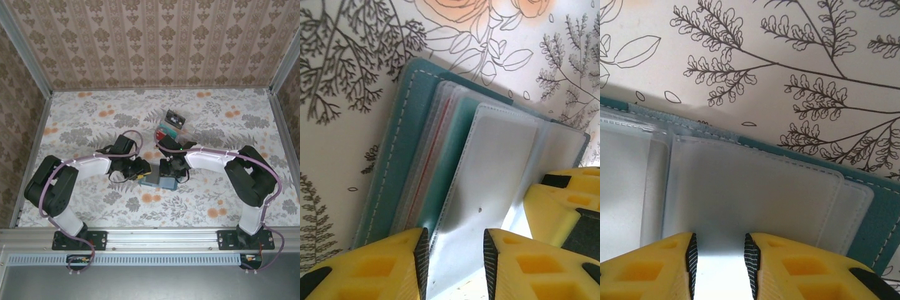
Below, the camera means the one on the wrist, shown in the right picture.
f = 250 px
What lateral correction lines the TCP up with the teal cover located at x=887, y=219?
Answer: Right 0.054 m
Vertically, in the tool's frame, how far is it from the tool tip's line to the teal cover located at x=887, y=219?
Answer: Up 0.017 m
